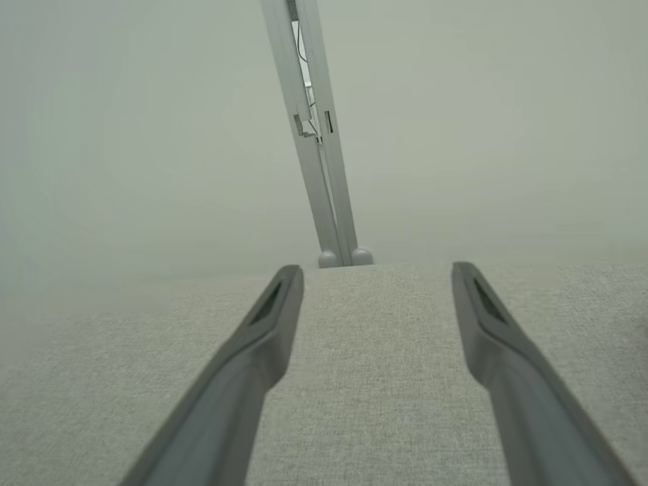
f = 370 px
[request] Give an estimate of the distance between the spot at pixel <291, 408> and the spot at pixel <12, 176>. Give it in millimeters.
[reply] I get 861 mm.
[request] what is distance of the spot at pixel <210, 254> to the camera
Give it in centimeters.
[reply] 79.8 cm, roughly.
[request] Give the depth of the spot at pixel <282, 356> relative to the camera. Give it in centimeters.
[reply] Its depth is about 8.9 cm.
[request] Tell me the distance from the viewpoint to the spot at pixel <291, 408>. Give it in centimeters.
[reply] 25.2 cm or so.
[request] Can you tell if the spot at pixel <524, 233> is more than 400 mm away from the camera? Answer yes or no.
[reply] yes
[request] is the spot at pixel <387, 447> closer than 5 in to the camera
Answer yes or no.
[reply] no
